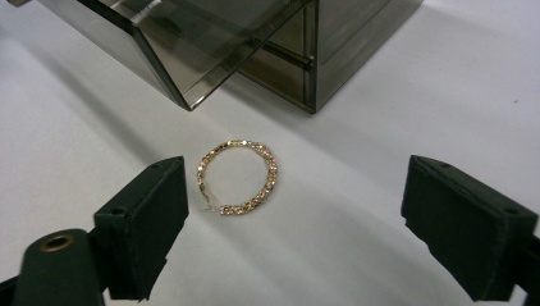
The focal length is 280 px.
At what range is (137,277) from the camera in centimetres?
6.2

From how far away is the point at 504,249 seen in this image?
59mm

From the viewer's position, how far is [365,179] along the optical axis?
0.14 metres

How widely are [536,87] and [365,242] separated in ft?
0.45

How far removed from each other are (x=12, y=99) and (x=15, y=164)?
0.230ft

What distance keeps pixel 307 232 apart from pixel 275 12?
0.09 metres

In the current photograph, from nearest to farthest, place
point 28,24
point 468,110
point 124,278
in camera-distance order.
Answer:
point 124,278 → point 468,110 → point 28,24

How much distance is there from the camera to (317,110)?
164 millimetres

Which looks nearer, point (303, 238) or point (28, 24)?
point (303, 238)

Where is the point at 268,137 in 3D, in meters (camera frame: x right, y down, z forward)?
(-0.001, -0.009, 0.162)

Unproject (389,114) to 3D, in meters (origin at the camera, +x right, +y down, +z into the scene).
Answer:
(0.069, -0.022, 0.160)

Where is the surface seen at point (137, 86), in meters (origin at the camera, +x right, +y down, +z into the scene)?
(-0.096, -0.048, 0.201)

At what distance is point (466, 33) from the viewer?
7.35 inches

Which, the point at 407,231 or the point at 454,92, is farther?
the point at 454,92

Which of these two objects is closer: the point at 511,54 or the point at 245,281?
the point at 245,281

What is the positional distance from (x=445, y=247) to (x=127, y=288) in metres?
0.08

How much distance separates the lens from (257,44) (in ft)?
0.32

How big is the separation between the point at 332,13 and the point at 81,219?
16.3 centimetres

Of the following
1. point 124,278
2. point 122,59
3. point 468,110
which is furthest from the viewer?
point 468,110

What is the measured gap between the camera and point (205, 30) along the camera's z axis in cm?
7.9

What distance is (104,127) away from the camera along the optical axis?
0.603ft

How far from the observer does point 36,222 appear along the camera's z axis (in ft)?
0.50

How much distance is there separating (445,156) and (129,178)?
0.565 feet
